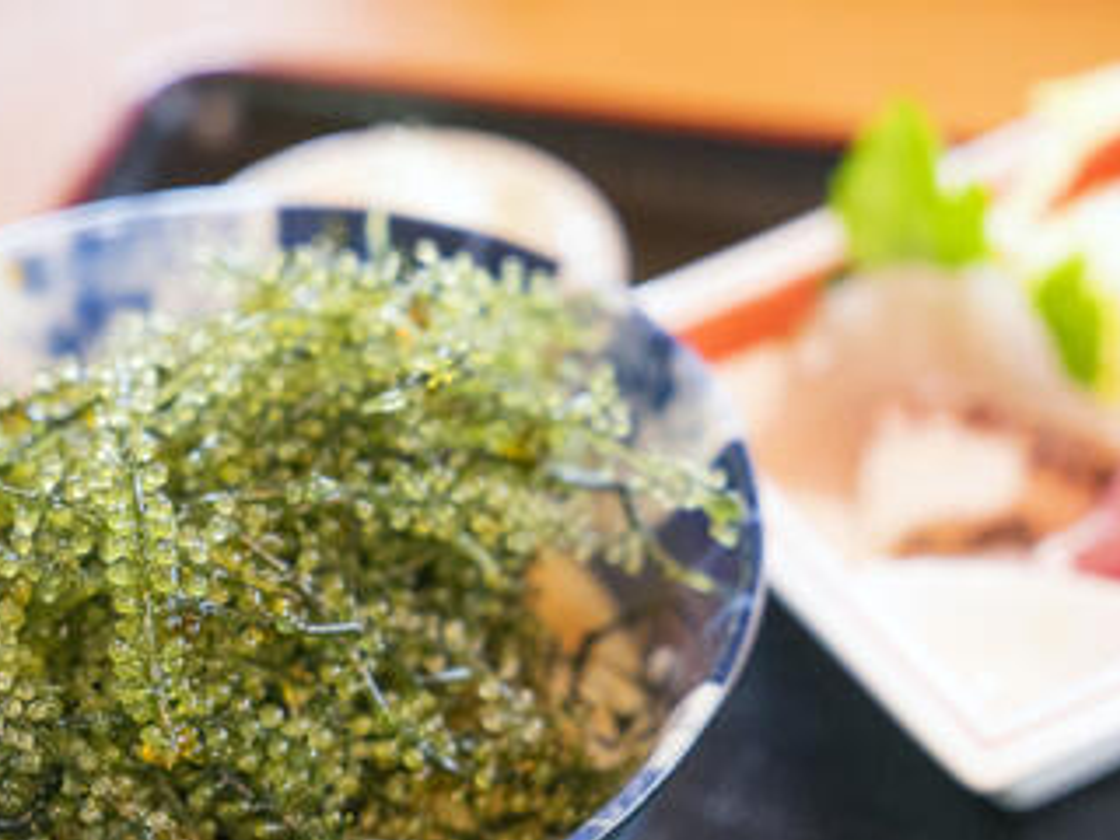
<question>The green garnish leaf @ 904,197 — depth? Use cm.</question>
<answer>46.5cm</answer>
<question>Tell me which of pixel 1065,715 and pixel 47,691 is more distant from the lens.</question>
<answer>Pixel 1065,715</answer>
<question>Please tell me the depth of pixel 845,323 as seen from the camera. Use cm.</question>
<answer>46.7cm</answer>
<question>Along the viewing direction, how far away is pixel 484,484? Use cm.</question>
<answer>36.1cm</answer>
